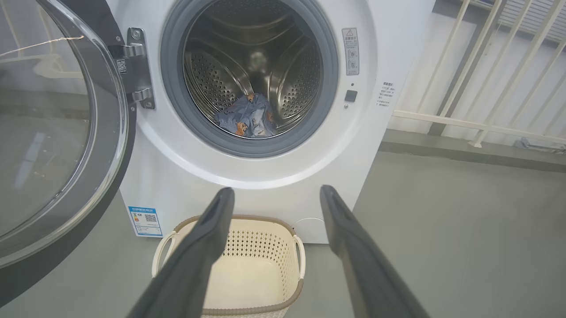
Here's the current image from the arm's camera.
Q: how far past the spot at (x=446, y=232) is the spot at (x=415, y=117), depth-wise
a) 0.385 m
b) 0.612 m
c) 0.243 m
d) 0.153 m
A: b
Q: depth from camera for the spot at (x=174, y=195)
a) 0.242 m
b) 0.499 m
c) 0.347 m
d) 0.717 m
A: b
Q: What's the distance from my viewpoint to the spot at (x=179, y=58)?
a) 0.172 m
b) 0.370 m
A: b
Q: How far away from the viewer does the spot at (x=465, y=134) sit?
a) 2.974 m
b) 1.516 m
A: b
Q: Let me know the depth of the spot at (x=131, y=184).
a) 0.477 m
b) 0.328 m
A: a
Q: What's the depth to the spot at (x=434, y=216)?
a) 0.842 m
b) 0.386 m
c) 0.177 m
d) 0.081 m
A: a
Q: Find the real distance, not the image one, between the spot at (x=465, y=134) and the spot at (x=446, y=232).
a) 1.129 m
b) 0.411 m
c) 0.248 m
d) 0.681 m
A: a
